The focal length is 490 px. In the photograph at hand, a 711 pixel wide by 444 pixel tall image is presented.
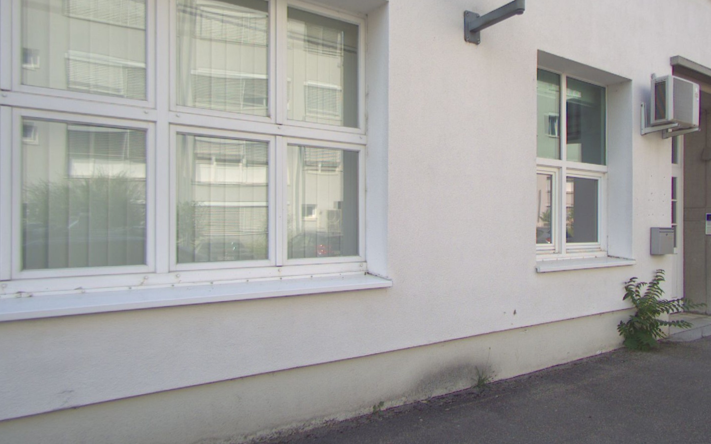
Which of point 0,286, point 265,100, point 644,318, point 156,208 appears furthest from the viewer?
point 644,318

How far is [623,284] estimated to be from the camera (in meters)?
5.59

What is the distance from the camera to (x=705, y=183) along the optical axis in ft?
24.9

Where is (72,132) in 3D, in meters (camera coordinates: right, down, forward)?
(-1.73, -0.54, 3.18)

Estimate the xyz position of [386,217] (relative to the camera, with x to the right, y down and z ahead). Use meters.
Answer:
(0.25, -0.04, 3.87)

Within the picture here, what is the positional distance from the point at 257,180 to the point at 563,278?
329 centimetres

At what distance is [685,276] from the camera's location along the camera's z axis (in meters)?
7.83

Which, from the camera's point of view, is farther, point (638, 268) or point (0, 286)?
point (638, 268)

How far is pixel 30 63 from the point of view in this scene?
10.6ft

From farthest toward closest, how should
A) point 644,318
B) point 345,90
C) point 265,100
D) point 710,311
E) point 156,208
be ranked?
point 710,311 → point 644,318 → point 345,90 → point 265,100 → point 156,208

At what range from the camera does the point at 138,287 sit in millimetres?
3249

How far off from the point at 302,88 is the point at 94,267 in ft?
6.68

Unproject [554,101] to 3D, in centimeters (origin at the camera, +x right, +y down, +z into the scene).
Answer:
(224, -130, 534)

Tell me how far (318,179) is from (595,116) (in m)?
3.88

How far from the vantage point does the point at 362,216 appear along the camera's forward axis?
4.10 meters

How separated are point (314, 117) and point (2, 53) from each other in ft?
6.92

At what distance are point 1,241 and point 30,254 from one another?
0.33 metres

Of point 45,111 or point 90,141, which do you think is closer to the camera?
point 45,111

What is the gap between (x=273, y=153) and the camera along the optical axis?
3.75 meters

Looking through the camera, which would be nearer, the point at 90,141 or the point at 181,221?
the point at 90,141

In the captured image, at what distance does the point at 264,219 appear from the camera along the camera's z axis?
12.2ft

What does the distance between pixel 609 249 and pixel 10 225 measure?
5869 mm

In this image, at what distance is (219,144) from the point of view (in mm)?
3894
